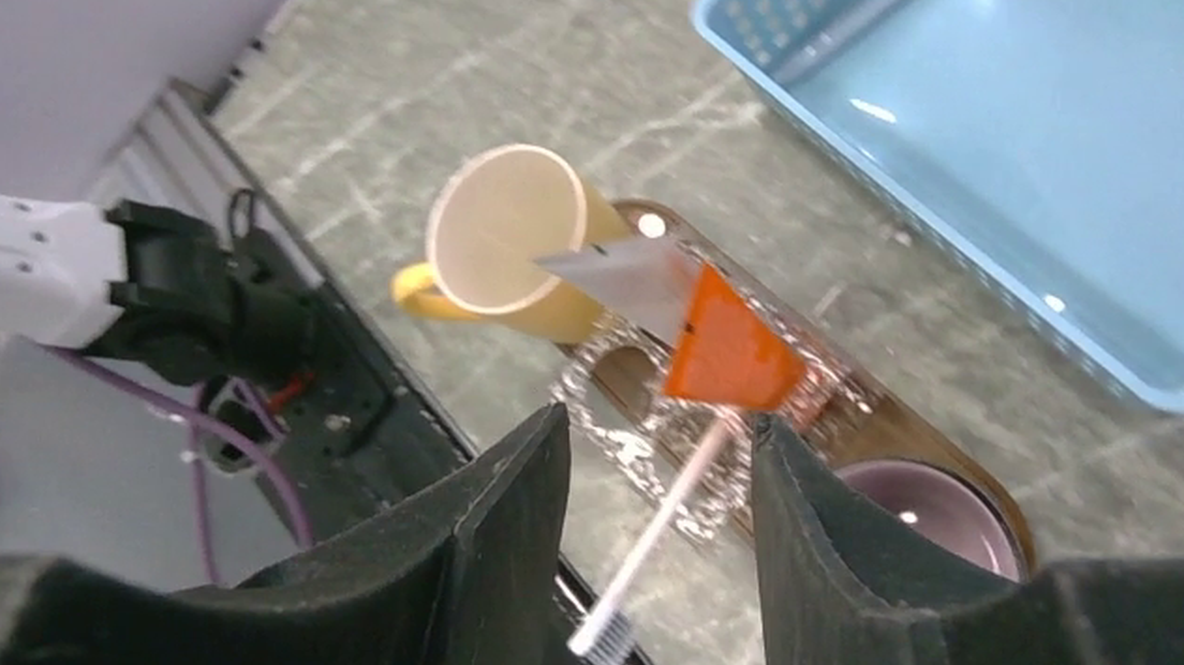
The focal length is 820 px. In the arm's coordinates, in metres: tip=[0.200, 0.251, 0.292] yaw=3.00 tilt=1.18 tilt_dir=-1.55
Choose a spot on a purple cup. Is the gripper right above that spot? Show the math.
Purple cup: at (913, 487)
Where the gripper would land: (897, 507)
Offset right in the picture ≈ 0.023 m
Offset up in the picture ≈ 0.001 m
Picture right, in the arm's axes = (cos(yaw), sin(yaw)) = (cos(3.00), sin(3.00)) = (-0.990, 0.141)
Picture up, in the arm's axes = (-sin(yaw), cos(yaw)) = (-0.141, -0.990)
Move = offset right × picture right + offset up × picture up = 0.023 × (-0.990, 0.141) + 0.001 × (-0.141, -0.990) = (-0.023, 0.002) m
New position = tip + move = (0.200, 0.251) + (-0.023, 0.002) = (0.177, 0.253) m
Length of the move = √((-0.023)² + 0.002²) = 0.023 m
Lined up (within 0.02 m)? 0.023 ≥ 0.02, so no
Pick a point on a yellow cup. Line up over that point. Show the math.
Yellow cup: at (516, 214)
Where the gripper would land: (897, 507)
Offset right in the picture ≈ -0.162 m
Offset up in the picture ≈ 0.143 m
Picture right, in the arm's axes = (cos(yaw), sin(yaw)) = (cos(3.00), sin(3.00)) = (-0.990, 0.141)
Picture up, in the arm's axes = (-sin(yaw), cos(yaw)) = (-0.141, -0.990)
Move = offset right × picture right + offset up × picture up = -0.162 × (-0.990, 0.141) + 0.143 × (-0.141, -0.990) = (0.140, -0.164) m
New position = tip + move = (0.200, 0.251) + (0.140, -0.164) = (0.340, 0.087) m
Length of the move = √(0.140² + (-0.164)²) = 0.216 m
Lined up to begin with (within 0.02 m)? 0.216 ≥ 0.02, so no
